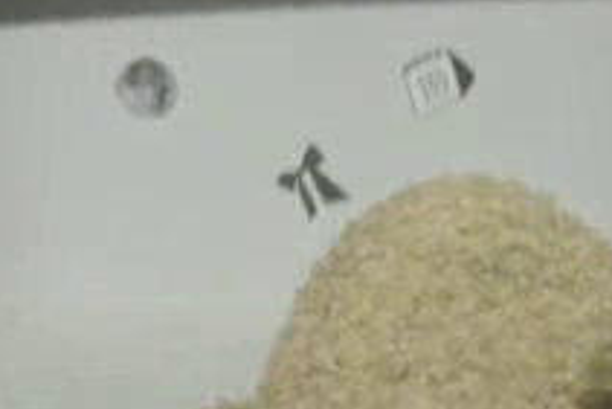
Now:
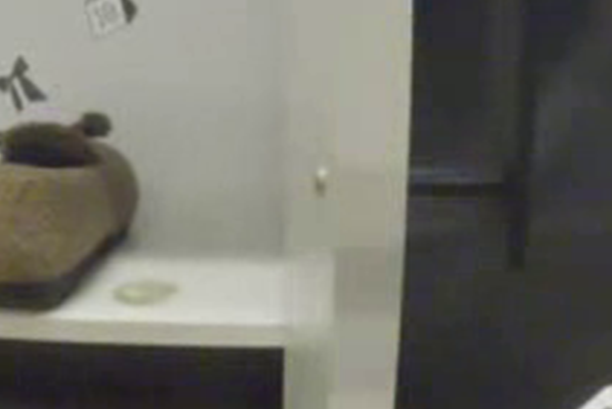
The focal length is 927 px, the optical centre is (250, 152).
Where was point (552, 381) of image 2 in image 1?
out of view
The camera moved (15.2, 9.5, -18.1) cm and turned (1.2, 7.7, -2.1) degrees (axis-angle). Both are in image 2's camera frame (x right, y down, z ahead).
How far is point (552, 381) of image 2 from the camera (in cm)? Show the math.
Match in image 1: out of view, so can't triangulate
Depth ≈ 104.8 cm
